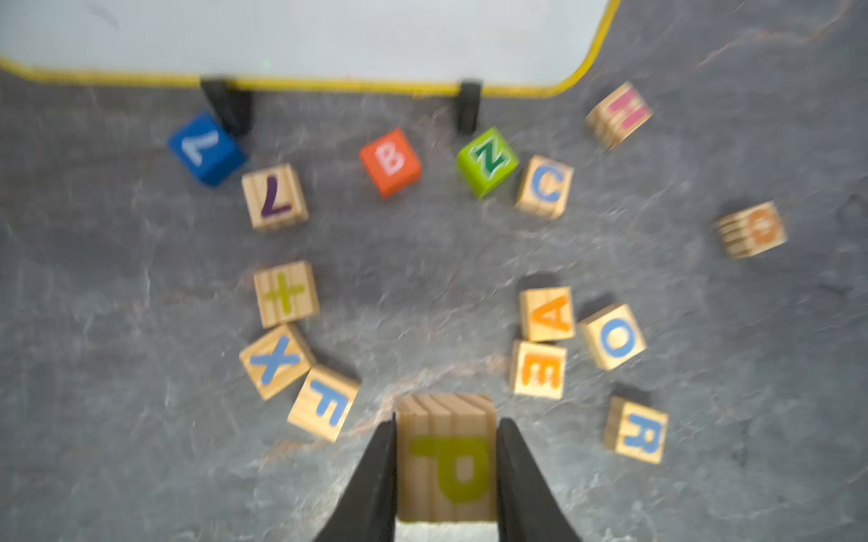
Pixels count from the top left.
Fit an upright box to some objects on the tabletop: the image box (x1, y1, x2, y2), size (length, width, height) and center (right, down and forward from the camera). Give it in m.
1. green letter block: [457, 127, 519, 198]; [0.033, 0.030, 0.019]; [0.035, -0.066, 0.204] m

